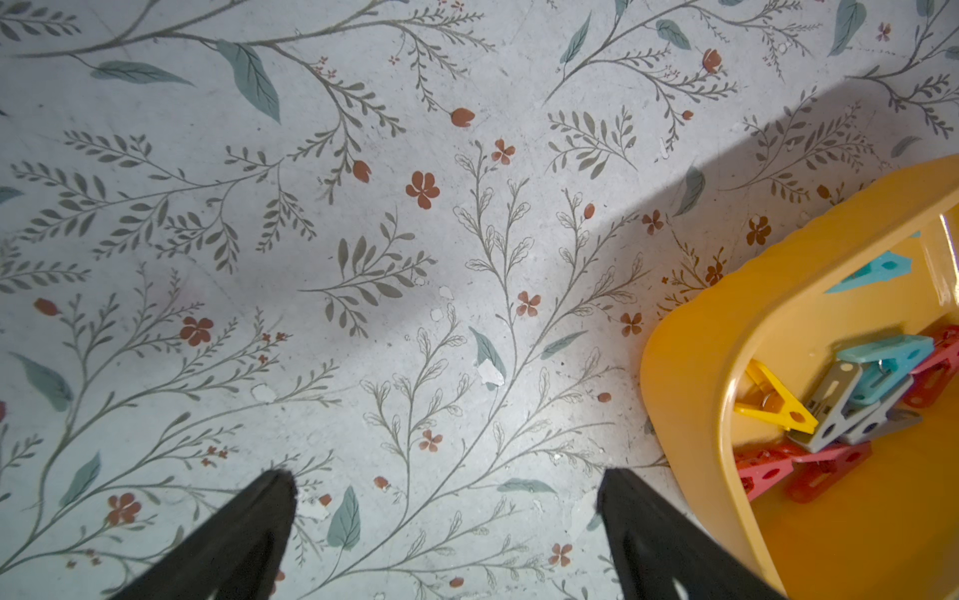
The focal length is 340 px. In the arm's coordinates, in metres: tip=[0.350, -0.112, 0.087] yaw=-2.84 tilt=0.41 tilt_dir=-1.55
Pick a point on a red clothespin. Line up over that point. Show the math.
Red clothespin: pixel (820, 473)
Where the gripper would land: (443, 385)
Offset right in the picture ≈ 0.224 m
Offset up in the picture ≈ -0.057 m
Picture right, in the arm's axes = (cos(yaw), sin(yaw)) = (cos(-2.84), sin(-2.84)) = (-0.955, -0.297)
Picture up, in the arm's axes = (-sin(yaw), cos(yaw)) = (0.297, -0.955)
Move = offset right × picture right + offset up × picture up = 0.224 × (-0.955, -0.297) + (-0.057) × (0.297, -0.955) = (-0.231, -0.012) m
Target = tip + move = (0.350, -0.112) + (-0.231, -0.012) = (0.119, -0.124) m
Distance to move = √((-0.231)² + (-0.012)²) = 0.231 m
Already lined up (within 0.02 m)? 0.231 ≥ 0.02, so no
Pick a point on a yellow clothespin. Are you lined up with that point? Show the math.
Yellow clothespin: pixel (770, 405)
Where the gripper would land: (443, 385)
Offset right in the picture ≈ 0.184 m
Offset up in the picture ≈ -0.014 m
Picture right, in the arm's axes = (cos(yaw), sin(yaw)) = (cos(-2.84), sin(-2.84)) = (-0.955, -0.297)
Picture up, in the arm's axes = (-sin(yaw), cos(yaw)) = (0.297, -0.955)
Move = offset right × picture right + offset up × picture up = 0.184 × (-0.955, -0.297) + (-0.014) × (0.297, -0.955) = (-0.180, -0.041) m
Target = tip + move = (0.350, -0.112) + (-0.180, -0.041) = (0.170, -0.153) m
Distance to move = √((-0.180)² + (-0.041)²) = 0.185 m
Lined up (within 0.02 m)? 0.185 ≥ 0.02, so no
